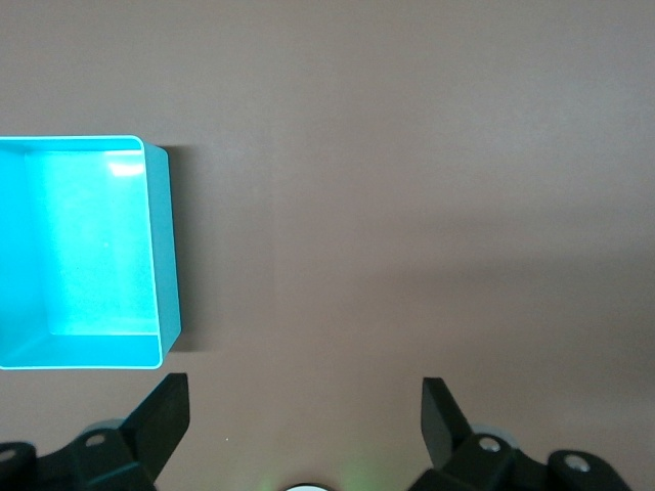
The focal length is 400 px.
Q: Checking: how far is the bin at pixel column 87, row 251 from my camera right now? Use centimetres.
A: Looks like 63.3 cm.
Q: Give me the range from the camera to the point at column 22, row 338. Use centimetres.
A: Approximately 61.4 cm.
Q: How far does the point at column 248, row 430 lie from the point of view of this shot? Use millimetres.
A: Looks like 687 mm.
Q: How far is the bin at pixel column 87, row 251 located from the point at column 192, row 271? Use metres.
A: Roughly 0.172 m in a straight line.
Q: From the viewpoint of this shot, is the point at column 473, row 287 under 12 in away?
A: no
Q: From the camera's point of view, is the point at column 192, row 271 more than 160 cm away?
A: no
